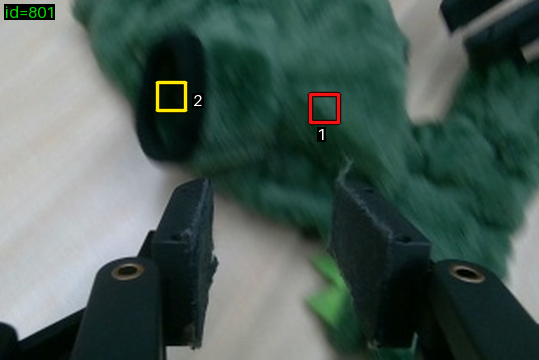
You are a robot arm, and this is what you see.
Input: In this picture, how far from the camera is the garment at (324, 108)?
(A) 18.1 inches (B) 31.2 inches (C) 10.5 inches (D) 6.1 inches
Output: (D) 6.1 inches
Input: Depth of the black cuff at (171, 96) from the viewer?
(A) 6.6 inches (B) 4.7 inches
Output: (A) 6.6 inches
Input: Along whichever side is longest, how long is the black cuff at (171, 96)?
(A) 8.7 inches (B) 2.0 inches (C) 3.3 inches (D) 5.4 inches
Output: (B) 2.0 inches
